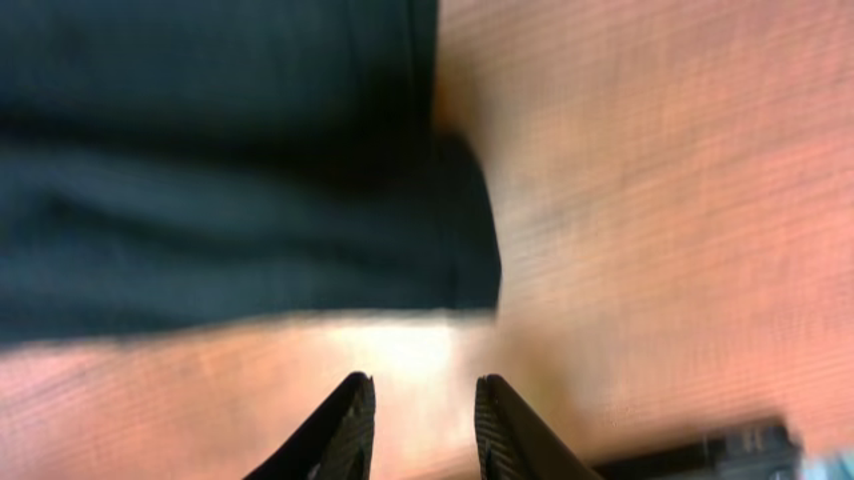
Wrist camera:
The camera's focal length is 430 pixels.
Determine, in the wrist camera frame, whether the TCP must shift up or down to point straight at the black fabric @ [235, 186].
The answer is up.

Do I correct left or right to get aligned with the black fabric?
I'm going with left.

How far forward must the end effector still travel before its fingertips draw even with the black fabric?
Close to 0.091 m.

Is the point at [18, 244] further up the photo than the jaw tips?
Yes.

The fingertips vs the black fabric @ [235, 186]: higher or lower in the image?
In the image, the fingertips appear lower than the black fabric @ [235, 186].

